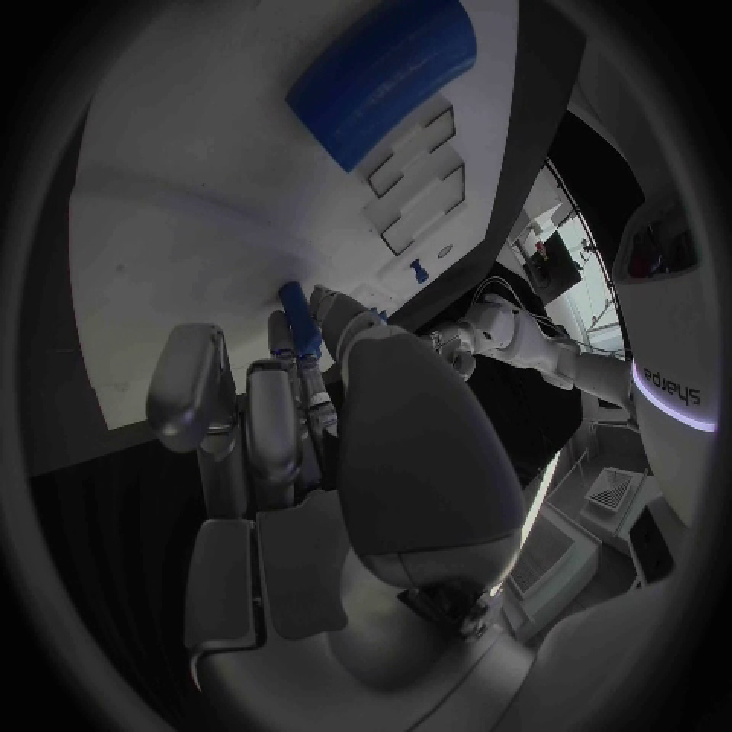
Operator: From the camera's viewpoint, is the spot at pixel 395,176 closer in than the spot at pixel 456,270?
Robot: Yes.
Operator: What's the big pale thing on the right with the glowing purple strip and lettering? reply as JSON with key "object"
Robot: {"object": "robot body"}
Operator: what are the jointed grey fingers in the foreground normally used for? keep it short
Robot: gripping and handling objects
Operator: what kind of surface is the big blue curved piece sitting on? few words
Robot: a flat white tabletop or board
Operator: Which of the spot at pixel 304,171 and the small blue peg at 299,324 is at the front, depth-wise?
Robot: Of the spot at pixel 304,171 and the small blue peg at 299,324, the camera is closer to the spot at pixel 304,171.
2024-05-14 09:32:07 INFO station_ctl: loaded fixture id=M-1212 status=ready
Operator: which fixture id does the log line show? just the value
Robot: M-1212
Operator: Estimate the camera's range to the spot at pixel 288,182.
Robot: Seen from the camera, the spot at pixel 288,182 lies at a depth of 7.7 cm.
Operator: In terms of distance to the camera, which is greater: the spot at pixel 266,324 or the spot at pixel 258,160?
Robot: Of the spot at pixel 266,324 and the spot at pixel 258,160, the one sitting further away is the spot at pixel 266,324.
